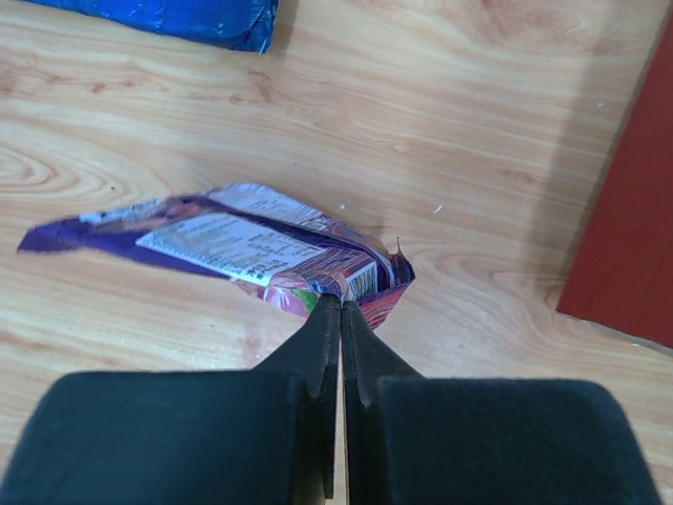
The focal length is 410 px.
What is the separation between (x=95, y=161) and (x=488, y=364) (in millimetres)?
307

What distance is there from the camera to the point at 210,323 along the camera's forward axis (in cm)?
28.7

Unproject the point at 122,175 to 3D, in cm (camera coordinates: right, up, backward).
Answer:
(-15.3, 5.6, -28.4)

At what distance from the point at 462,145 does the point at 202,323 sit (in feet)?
0.707

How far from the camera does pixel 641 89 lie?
0.254 m

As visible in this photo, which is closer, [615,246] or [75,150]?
[615,246]

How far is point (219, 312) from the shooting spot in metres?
0.287

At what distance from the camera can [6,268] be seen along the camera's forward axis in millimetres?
291

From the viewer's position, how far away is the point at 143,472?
0.098 feet

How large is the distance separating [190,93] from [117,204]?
9.3cm

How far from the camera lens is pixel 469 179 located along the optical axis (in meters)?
0.274

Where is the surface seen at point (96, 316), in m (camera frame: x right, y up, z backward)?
(-0.176, -0.043, -0.290)

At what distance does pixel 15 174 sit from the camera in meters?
0.287

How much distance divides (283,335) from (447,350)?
0.373ft

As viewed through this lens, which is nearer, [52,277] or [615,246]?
[615,246]

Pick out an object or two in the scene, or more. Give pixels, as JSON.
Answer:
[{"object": "purple-pink candy packet", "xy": [242, 247]}]

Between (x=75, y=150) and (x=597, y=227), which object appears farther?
(x=75, y=150)

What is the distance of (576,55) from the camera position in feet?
0.873
